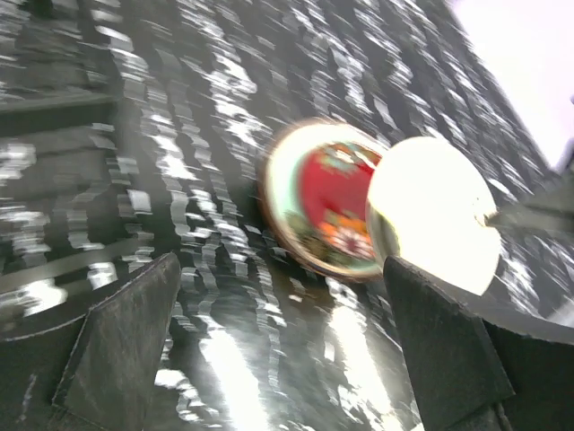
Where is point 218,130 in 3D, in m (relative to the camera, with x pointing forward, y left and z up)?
(0.451, 0.090, 0.114)

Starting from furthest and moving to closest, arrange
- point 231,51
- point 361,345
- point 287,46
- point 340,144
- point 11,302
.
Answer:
point 287,46
point 231,51
point 340,144
point 361,345
point 11,302

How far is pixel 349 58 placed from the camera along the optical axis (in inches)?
23.41

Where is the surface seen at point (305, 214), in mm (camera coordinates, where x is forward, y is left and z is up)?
(397, -19, 5)

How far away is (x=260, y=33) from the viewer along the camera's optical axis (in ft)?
1.770

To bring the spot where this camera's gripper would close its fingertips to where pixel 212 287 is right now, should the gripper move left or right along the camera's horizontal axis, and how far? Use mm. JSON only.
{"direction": "left", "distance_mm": 81}

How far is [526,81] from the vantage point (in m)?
0.706

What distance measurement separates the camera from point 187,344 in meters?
0.351

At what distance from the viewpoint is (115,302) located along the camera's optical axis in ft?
0.300

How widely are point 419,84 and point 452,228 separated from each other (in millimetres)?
411

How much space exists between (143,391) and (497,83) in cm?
87.3

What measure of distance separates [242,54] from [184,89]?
11.5cm

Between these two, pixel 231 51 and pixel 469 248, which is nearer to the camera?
pixel 469 248

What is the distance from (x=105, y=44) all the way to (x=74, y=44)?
0.111 feet

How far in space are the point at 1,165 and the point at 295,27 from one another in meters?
0.458

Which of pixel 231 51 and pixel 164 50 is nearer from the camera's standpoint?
pixel 164 50

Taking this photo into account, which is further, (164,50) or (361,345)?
(164,50)

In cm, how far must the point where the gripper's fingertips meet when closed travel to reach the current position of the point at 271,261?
26.7

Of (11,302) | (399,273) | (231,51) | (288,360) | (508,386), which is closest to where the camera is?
(508,386)

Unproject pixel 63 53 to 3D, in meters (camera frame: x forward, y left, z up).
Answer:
(0.412, 0.268, 0.197)

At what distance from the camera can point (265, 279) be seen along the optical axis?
0.404m

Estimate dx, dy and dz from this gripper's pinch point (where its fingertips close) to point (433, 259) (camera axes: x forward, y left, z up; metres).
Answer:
(0.165, -0.133, -0.018)

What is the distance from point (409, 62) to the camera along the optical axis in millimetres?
653

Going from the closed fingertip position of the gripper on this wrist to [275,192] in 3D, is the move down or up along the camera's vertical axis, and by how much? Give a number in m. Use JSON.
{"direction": "up", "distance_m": 0.049}

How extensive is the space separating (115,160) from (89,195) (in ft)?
0.162

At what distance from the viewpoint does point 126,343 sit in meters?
0.096

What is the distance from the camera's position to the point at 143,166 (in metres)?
0.399
